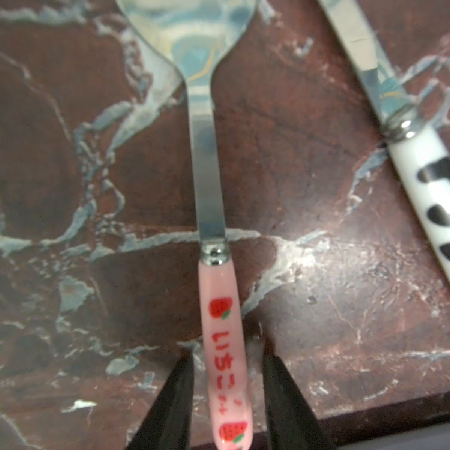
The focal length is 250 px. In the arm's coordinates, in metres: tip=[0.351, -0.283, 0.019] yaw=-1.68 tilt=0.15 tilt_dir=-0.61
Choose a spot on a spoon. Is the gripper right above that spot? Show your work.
Spoon: at (192, 30)
Spot straight below the gripper: (228, 366)
Offset right in the image ≈ -0.008 m
Offset up in the image ≈ 0.101 m
Image right, in the arm's axes = (cos(yaw), sin(yaw)) = (cos(-1.68), sin(-1.68)) = (-0.109, -0.994)
Image up, in the arm's axes = (-sin(yaw), cos(yaw)) = (0.994, -0.109)
Move = offset right × image right + offset up × image up = -0.008 × (-0.109, -0.994) + 0.101 × (0.994, -0.109) = (0.101, -0.003) m
Goal = tip + move = (0.351, -0.283) + (0.101, -0.003) = (0.452, -0.286) m
Distance to move = √(0.101² + (-0.003)²) = 0.101 m
Lined up (within 0.02 m)? 0.101 ≥ 0.02, so no
